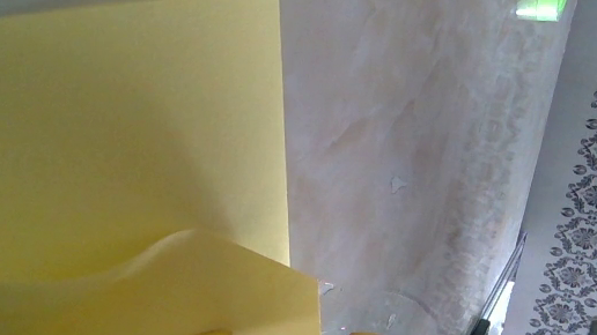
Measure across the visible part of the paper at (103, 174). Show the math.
Physical size ≈ 3.7 cm
Opposite edges: (92, 8), (110, 266)
Size in the image = sqrt((110 - 92)^2 + (266 - 8)^2) = 259 px
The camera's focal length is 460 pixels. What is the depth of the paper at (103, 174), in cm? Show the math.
Distance from the camera = focal length * physical size / size in the image = 460 * 3.7 / 259 = 6.6 cm
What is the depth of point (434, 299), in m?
0.27
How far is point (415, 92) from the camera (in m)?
0.16
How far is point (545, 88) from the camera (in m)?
0.43
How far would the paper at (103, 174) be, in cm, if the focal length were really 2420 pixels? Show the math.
Distance from the camera = focal length * physical size / size in the image = 2420 * 3.7 / 259 = 34.6 cm
